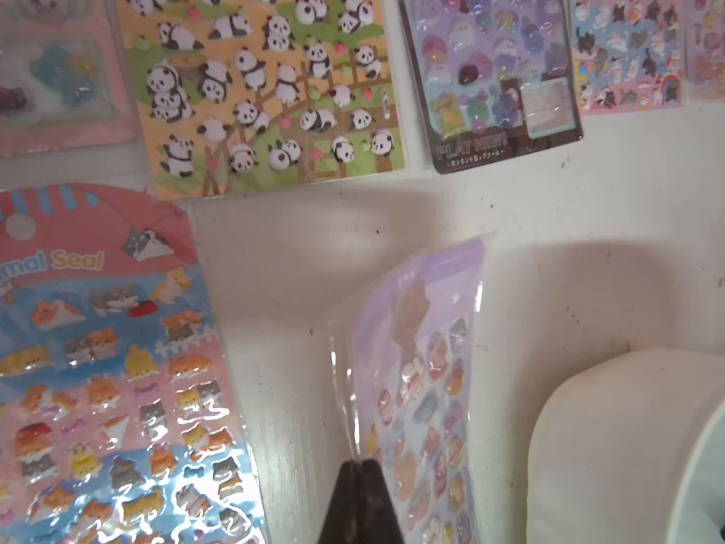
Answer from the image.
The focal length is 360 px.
measured depth of point (524, 113) (inches): 7.1
viewer distance to point (368, 132) (inches): 5.9
point (49, 210) distance from lens (inches): 4.3
